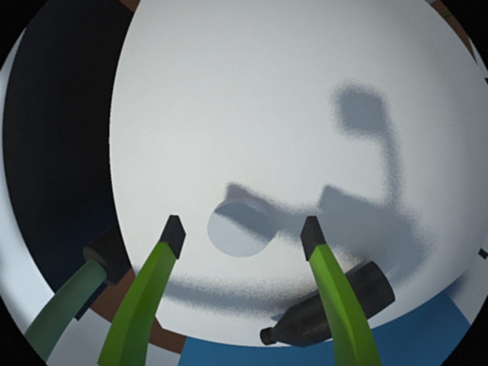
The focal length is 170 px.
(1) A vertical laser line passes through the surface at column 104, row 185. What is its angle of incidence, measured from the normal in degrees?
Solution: about 90°
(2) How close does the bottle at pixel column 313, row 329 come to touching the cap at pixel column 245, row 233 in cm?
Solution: about 10.6cm
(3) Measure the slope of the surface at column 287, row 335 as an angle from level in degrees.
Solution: about 57°
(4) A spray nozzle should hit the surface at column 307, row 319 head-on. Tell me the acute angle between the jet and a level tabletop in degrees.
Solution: about 18°
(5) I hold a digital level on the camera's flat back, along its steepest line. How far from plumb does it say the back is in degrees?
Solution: about 74°
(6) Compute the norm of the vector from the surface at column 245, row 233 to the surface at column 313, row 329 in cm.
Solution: about 14.5cm
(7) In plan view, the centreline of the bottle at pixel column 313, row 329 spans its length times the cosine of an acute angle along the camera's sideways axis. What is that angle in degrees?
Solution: about 37°
